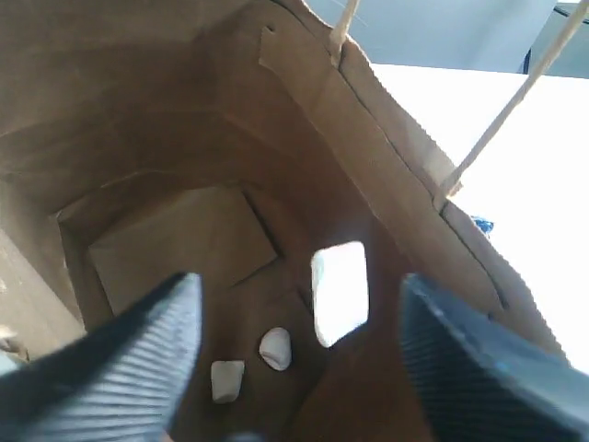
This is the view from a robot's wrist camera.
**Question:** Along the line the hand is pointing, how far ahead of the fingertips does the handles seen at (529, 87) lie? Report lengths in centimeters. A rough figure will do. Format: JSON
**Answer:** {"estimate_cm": 2}

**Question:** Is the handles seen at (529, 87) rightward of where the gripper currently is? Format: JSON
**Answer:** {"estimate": true}

